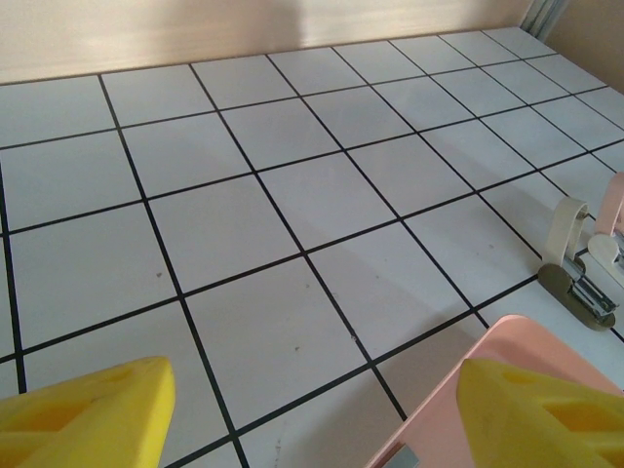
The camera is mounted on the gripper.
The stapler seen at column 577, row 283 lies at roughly 30.9 centimeters from the camera.
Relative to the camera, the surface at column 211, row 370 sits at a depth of 24.6 centimeters.
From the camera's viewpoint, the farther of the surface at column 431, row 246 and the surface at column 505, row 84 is the surface at column 505, row 84.
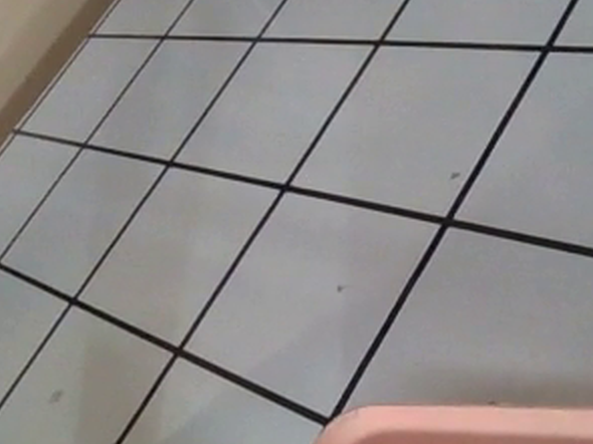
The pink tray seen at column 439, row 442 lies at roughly 25.4 centimeters from the camera.
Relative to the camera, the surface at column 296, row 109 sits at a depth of 44.7 centimeters.
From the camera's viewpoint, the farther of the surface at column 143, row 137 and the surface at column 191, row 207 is the surface at column 143, row 137.
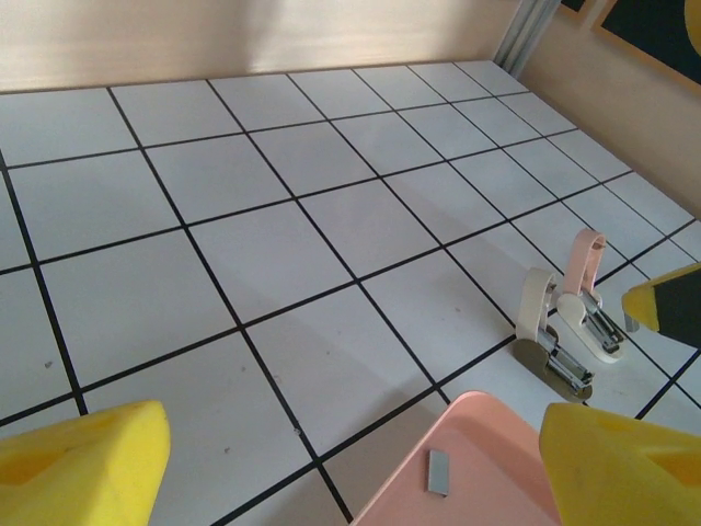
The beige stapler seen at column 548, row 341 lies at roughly 32.5 centimeters from the camera.
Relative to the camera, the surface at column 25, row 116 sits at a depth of 36.6 centimeters.
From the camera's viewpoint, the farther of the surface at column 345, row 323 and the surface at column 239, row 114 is the surface at column 239, row 114.
